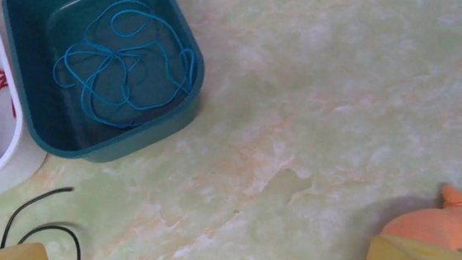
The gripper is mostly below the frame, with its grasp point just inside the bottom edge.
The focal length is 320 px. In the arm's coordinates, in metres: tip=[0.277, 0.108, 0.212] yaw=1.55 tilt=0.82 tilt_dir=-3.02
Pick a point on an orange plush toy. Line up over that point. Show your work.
Orange plush toy: at (435, 226)
Where the gripper would land: (242, 255)
Error right in the picture ≈ 0.144 m
Error up in the picture ≈ 0.017 m
Picture right, in the arm's axes = (cos(yaw), sin(yaw)) = (cos(1.55), sin(1.55)) = (0.021, 1.000)
Picture up, in the arm's axes = (-sin(yaw), cos(yaw)) = (-1.000, 0.021)
Move = error right * picture right + error up * picture up = 0.144 * (0.021, 1.000) + 0.017 * (-1.000, 0.021) = (-0.014, 0.144) m
Goal = tip + move = (0.277, 0.108) + (-0.014, 0.144) = (0.263, 0.252) m
Distance to move = sqrt((-0.014)^2 + 0.144^2) = 0.145 m
Lined up to begin with (within 0.02 m)? 0.145 >= 0.02, so no
